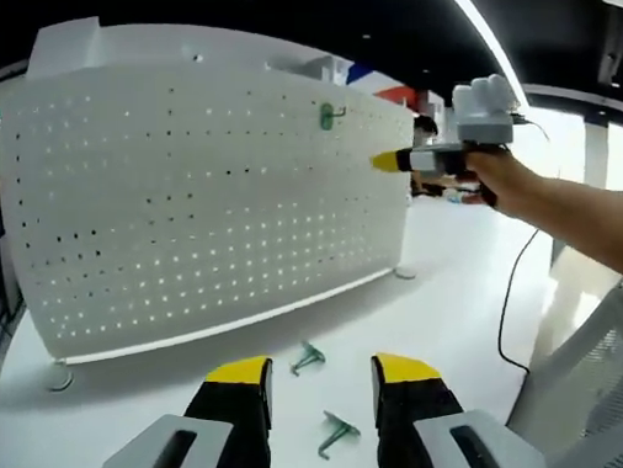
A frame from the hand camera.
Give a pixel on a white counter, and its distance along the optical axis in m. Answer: x=437, y=303, 0.445 m
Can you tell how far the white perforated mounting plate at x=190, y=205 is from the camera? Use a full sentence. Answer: The estimated depth of the white perforated mounting plate at x=190, y=205 from the camera is 0.295 m.
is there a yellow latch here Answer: no
